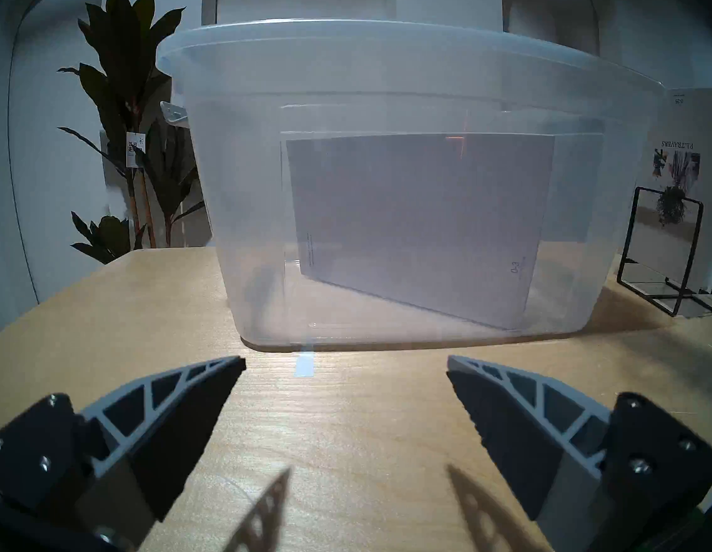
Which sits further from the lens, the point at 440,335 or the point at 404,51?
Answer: The farther one is the point at 440,335.
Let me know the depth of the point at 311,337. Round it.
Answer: The camera is 10 inches from the point at 311,337.
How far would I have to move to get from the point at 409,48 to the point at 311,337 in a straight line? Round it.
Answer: Roughly 8 inches.
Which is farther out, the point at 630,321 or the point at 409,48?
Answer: The more distant is the point at 630,321.
